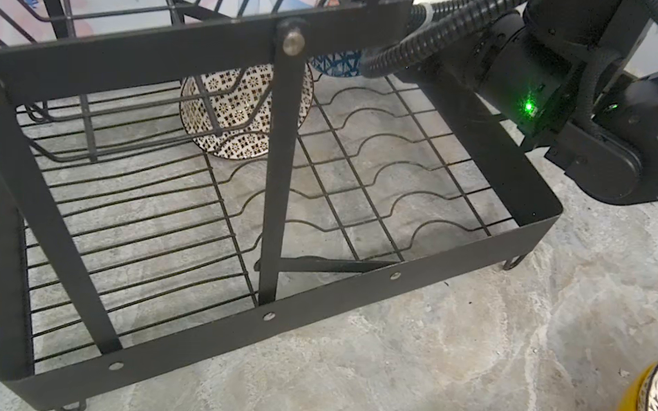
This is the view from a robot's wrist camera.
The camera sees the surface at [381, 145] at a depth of 48 centimetres.
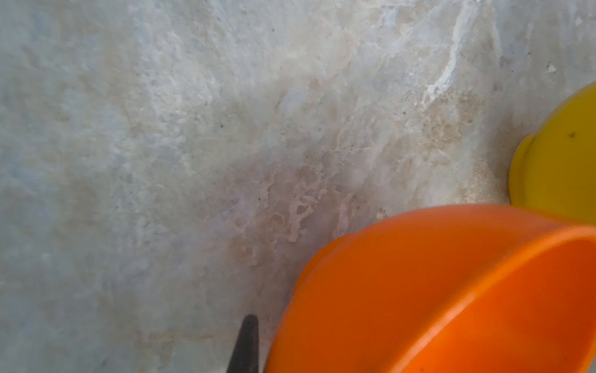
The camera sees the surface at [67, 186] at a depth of 8 centimetres.
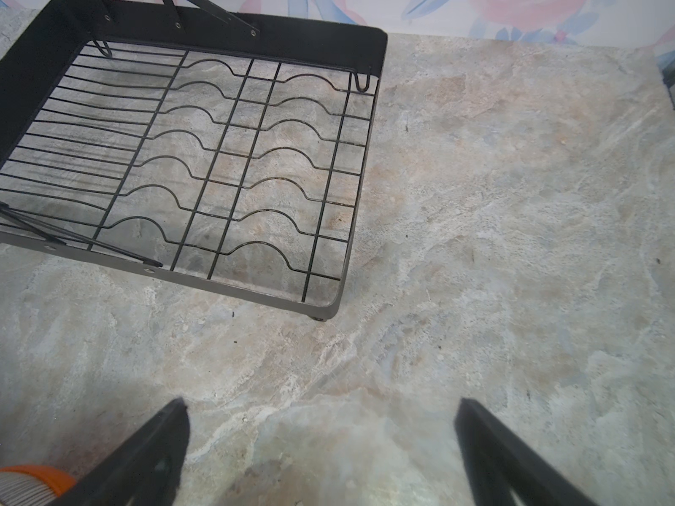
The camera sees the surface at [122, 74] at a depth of 37 centimetres.
